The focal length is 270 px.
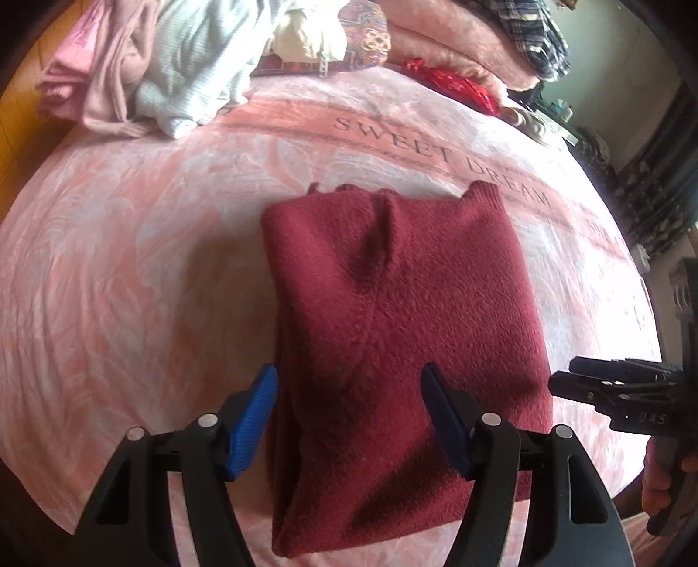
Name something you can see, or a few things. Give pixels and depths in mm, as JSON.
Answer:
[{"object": "pink blanket", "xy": [131, 261], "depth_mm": 197}, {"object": "folded sweater", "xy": [393, 332], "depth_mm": 157}]

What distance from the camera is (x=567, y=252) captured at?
12.91 inches

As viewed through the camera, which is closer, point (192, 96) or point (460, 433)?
point (460, 433)

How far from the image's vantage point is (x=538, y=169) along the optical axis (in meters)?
0.44

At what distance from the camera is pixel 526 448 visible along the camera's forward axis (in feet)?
0.20

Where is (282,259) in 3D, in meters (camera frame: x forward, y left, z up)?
(0.163, 0.041, 0.023)

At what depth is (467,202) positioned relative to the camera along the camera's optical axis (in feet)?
0.76

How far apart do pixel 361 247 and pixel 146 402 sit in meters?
0.21

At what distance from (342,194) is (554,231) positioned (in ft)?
1.25

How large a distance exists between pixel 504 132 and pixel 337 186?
0.55 meters

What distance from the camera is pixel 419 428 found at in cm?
13.4

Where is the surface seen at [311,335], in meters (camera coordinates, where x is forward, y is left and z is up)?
(0.146, 0.020, -0.022)

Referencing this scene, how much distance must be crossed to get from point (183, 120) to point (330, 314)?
36.4cm

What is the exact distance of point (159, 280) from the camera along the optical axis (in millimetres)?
195

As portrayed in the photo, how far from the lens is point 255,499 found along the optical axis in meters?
0.14

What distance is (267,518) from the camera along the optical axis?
5.42 inches

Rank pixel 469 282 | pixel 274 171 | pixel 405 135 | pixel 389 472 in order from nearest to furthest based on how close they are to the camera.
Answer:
pixel 389 472
pixel 469 282
pixel 274 171
pixel 405 135

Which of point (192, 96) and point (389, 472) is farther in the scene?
point (192, 96)
